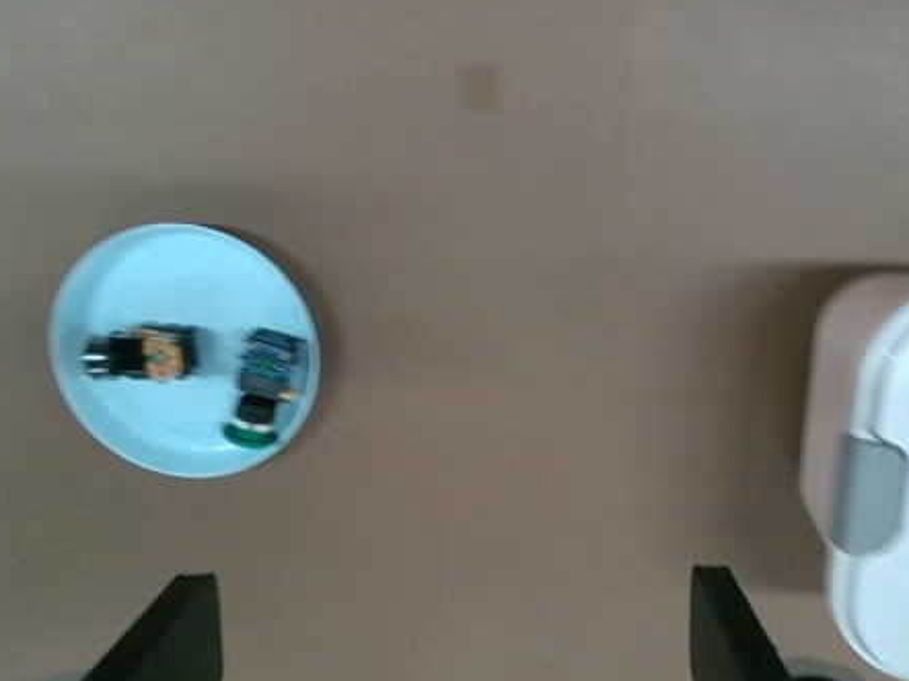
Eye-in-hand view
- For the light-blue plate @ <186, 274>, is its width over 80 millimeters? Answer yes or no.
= yes
